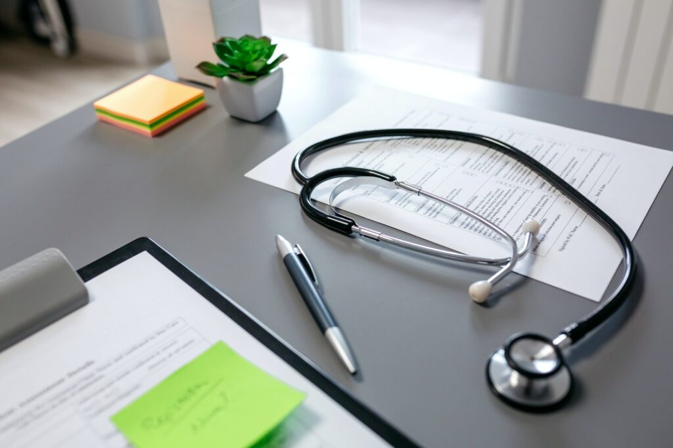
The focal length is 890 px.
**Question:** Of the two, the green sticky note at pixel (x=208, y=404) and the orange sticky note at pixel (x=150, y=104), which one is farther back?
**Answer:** Looks like the orange sticky note.

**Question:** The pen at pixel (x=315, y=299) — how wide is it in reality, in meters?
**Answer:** About 0.011 m, judging by the image.

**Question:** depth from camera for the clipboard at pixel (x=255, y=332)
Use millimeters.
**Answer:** 558 mm, roughly.

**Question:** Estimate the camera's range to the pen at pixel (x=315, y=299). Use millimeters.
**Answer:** Depth: 574 mm.

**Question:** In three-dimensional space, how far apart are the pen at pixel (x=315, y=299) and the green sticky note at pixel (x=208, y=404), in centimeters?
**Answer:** Estimated: 10.4 cm.

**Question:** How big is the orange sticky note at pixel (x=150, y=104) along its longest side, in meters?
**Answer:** About 0.100 m, I think.

